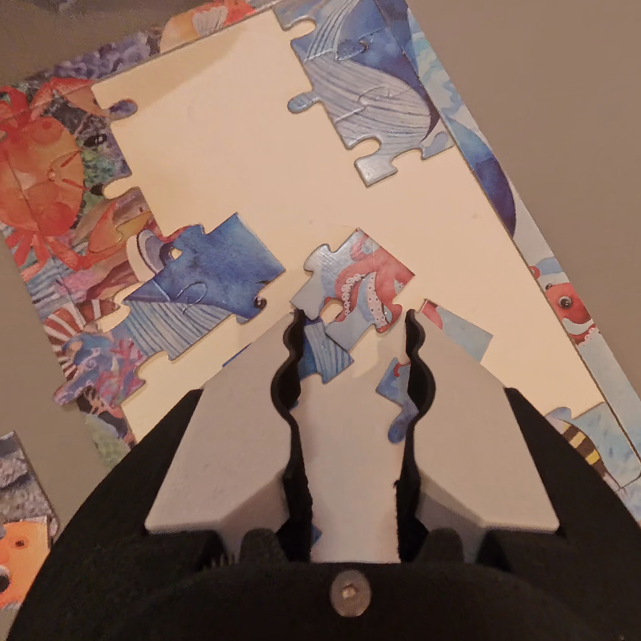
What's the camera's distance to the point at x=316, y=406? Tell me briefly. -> The distance from the camera to the point at x=316, y=406 is 15.2 cm.
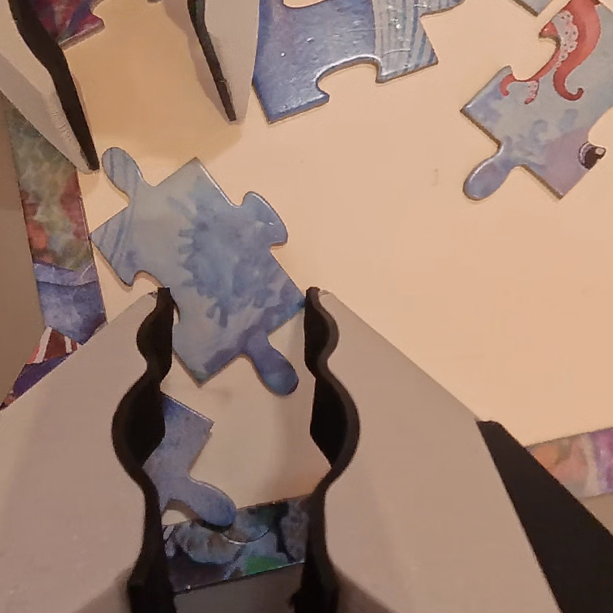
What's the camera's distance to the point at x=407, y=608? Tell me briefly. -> The distance from the camera to the point at x=407, y=608 is 6.7 cm.
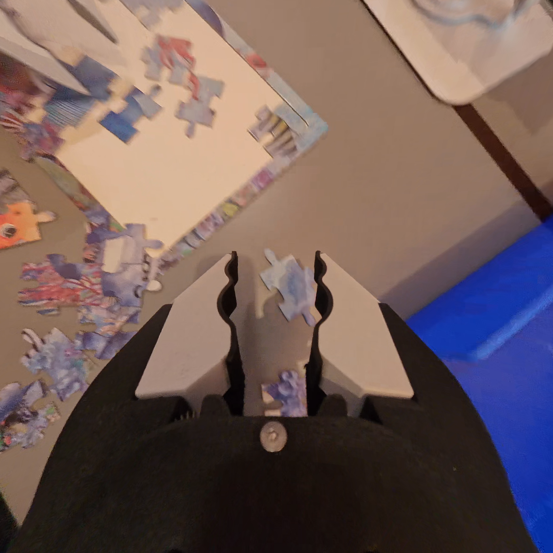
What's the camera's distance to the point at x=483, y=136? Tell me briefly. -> The distance from the camera to the point at x=483, y=136 is 23.0 cm.
